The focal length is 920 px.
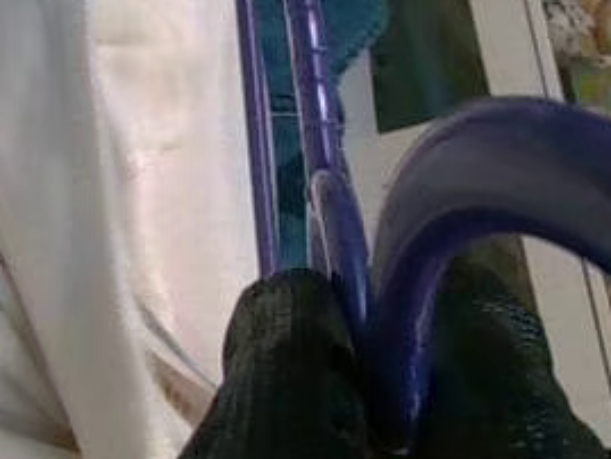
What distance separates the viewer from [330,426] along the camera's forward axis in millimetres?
67

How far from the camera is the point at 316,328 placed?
0.252ft

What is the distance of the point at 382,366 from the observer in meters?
0.071

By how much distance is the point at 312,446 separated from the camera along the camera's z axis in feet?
0.213

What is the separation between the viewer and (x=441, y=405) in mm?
68

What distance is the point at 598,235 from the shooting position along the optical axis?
0.178ft

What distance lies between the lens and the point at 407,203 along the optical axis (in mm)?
65
